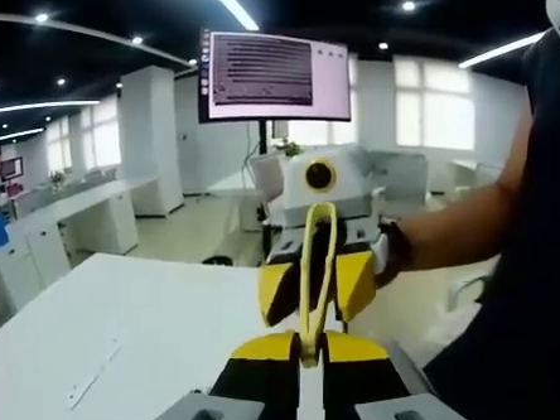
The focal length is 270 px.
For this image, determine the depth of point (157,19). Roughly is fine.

The camera is separated from point (157,19) by 8 feet.

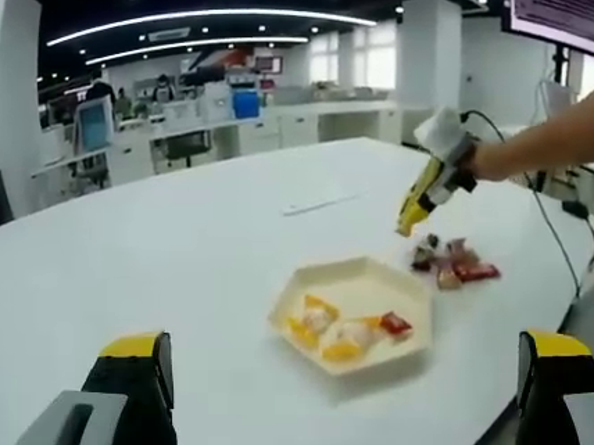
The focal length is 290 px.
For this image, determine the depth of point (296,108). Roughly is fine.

The camera is separated from point (296,108) by 10 feet.

